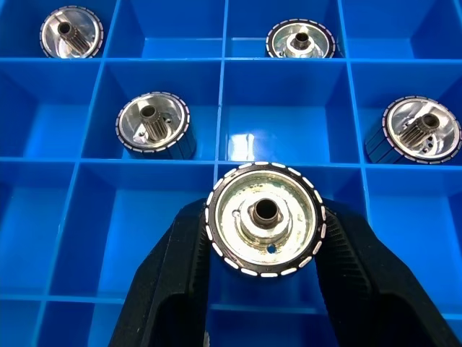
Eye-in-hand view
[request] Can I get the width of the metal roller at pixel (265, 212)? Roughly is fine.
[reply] 0.03 meters.
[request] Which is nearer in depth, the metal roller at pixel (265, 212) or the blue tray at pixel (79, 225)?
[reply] The metal roller.
